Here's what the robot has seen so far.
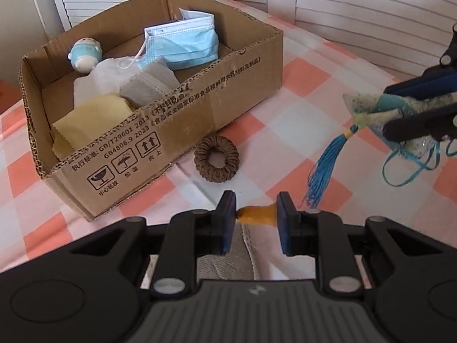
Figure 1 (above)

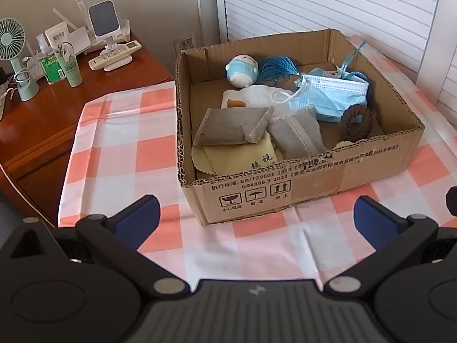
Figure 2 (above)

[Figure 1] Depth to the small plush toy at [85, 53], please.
The photo places the small plush toy at [85, 53] at a depth of 0.331 metres.
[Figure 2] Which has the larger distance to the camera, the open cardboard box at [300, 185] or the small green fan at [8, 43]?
As for the open cardboard box at [300, 185] and the small green fan at [8, 43], the farther away is the small green fan.
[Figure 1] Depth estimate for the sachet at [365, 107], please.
The sachet at [365, 107] sits 0.176 metres from the camera.
